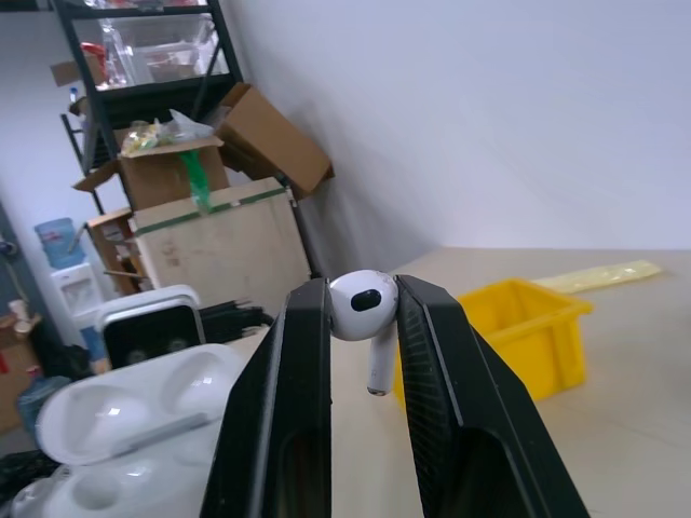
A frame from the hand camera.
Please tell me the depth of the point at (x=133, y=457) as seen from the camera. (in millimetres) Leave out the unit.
101

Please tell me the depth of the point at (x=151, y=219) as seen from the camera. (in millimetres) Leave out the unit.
976

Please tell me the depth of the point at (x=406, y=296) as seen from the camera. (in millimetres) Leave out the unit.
89

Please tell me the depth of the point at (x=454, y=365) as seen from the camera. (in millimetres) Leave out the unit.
65

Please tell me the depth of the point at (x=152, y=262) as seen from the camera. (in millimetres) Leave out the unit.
980

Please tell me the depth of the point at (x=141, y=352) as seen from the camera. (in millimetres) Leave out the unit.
198

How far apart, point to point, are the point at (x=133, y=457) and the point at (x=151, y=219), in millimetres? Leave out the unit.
965

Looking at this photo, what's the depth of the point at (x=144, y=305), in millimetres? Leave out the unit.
195

